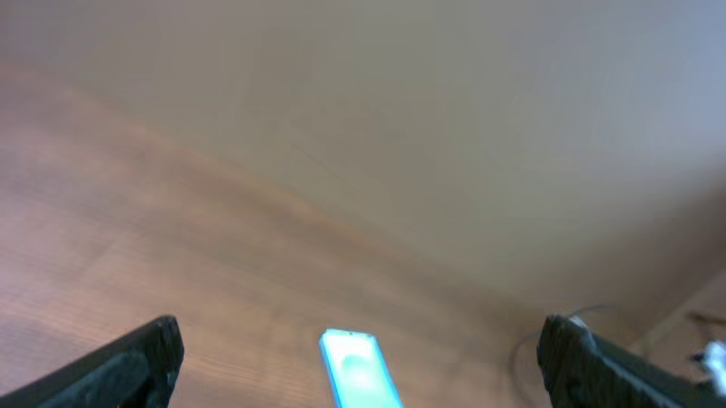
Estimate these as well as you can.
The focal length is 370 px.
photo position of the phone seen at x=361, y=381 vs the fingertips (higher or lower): lower
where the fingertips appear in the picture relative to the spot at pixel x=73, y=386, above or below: above
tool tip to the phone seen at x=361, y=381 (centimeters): 30
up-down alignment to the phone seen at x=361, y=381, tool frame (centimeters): down by 24
